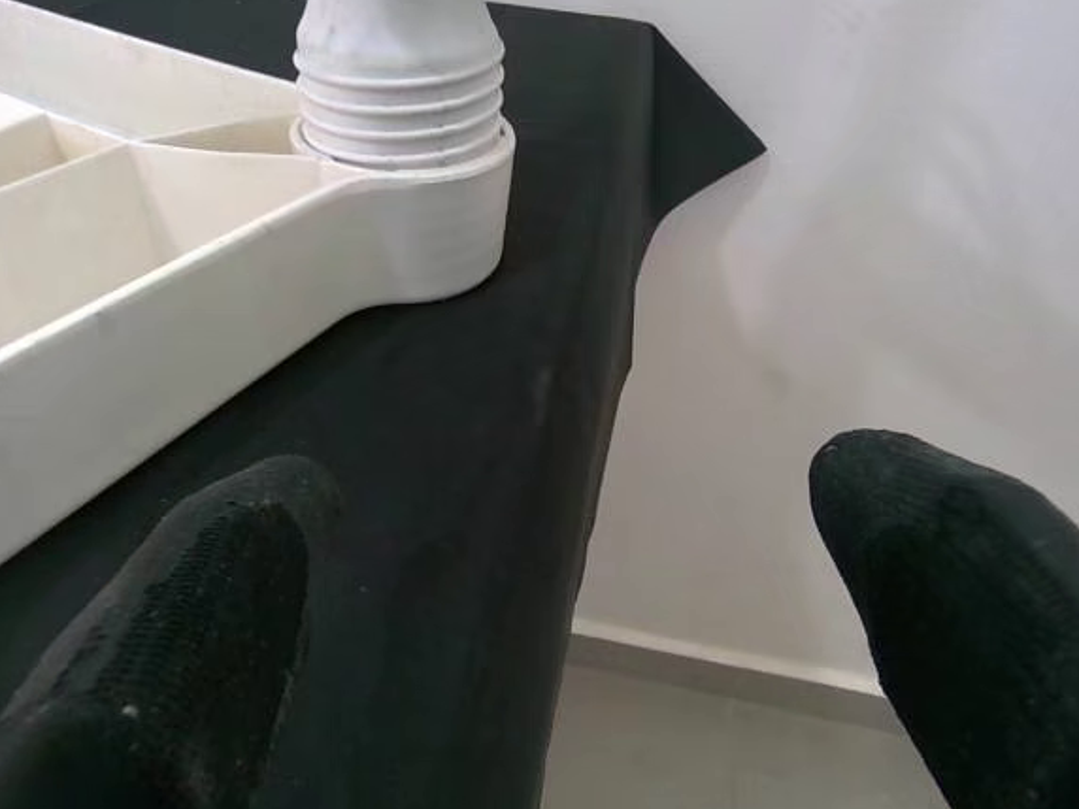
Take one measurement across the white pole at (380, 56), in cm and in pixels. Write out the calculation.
True span ~ 6.2 cm
Opposite edges: (297, 56), (502, 56)
Span in pixels = 502 - 297 = 205 px
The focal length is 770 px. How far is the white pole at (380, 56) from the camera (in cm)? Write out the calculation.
Distance = focal length * true span / span in pixels = 770 * 6.2 / 205 = 23.3 cm
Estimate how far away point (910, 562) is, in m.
0.079
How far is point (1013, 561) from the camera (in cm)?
6.9
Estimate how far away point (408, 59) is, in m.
0.221
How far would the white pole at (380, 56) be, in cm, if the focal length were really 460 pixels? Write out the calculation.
Distance = focal length * true span / span in pixels = 460 * 6.2 / 205 = 13.9 cm
